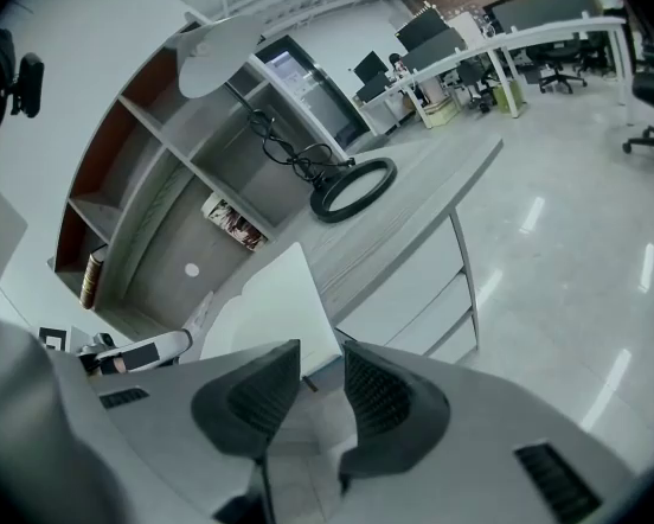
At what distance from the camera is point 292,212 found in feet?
1.635

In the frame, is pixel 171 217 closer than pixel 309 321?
No

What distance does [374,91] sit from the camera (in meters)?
1.985

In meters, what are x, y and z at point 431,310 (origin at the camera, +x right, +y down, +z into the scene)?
(0.176, 0.082, 0.273)

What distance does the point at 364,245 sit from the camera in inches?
6.91

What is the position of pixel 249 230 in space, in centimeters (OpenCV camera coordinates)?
(-20.8, -8.3, 45.1)

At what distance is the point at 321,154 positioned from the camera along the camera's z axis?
1.443 ft

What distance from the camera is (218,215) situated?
15.87 inches

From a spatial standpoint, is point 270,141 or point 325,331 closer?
point 325,331

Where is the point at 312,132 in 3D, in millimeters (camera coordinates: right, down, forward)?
(-34, -306, 363)

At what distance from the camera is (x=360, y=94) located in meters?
2.189

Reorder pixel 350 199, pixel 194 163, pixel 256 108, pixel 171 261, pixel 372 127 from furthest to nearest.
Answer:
pixel 372 127, pixel 171 261, pixel 256 108, pixel 194 163, pixel 350 199

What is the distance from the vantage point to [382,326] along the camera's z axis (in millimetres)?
241

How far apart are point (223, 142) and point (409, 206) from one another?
1.551 ft

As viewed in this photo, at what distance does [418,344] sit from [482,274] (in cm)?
76.2

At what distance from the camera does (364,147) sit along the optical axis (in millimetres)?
2769

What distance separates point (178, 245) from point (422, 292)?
2.170 feet

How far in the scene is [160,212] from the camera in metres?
0.396

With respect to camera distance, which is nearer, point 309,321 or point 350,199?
point 309,321

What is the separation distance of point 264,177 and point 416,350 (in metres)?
0.577

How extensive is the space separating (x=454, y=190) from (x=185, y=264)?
2.288ft

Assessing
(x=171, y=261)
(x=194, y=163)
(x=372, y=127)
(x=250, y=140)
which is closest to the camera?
(x=194, y=163)

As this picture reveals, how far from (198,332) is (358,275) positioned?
0.488 meters
